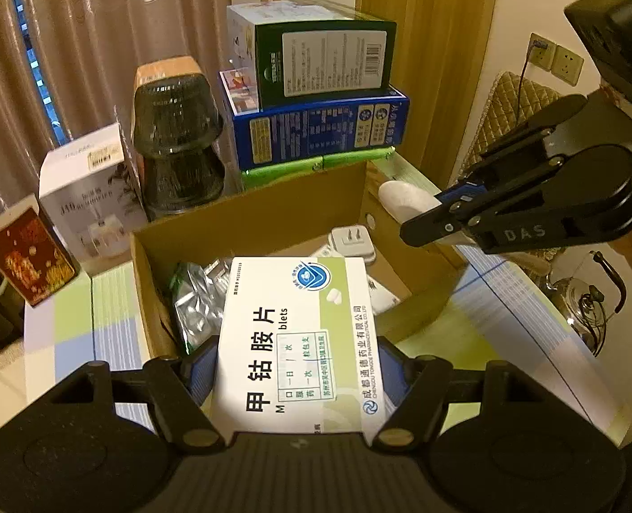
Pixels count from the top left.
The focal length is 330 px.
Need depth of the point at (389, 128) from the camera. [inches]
Estimated at 20.2 in.
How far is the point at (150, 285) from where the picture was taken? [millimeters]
The depth is 342 mm.
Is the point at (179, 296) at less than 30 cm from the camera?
no
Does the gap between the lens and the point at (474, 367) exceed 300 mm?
yes
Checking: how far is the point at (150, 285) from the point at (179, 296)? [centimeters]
approx 5.3 cm
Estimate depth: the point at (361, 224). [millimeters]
Its depth is about 536 mm.
